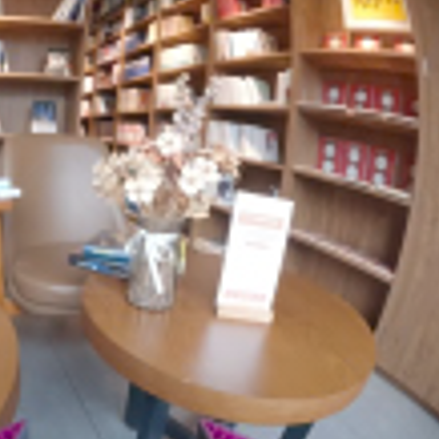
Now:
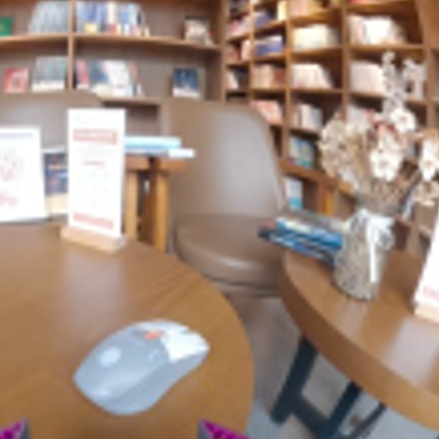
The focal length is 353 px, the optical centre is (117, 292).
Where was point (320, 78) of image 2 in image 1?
[183, 96]
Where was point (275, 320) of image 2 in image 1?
hidden
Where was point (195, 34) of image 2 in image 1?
[55, 66]
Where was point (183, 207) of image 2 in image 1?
[24, 240]
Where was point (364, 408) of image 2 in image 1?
hidden
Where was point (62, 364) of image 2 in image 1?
out of view
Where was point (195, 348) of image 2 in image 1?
out of view
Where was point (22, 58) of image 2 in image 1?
out of view
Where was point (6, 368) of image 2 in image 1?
out of view
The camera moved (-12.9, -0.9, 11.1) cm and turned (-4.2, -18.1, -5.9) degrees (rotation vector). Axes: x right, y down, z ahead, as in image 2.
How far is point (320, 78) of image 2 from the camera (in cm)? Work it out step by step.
In image 1: (183, 96)
Lens distortion: too large to triangulate
Depth by eye ≈ 200.0 cm
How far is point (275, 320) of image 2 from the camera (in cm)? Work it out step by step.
In image 1: hidden, so can't triangulate
Depth by eye ≈ 146.6 cm
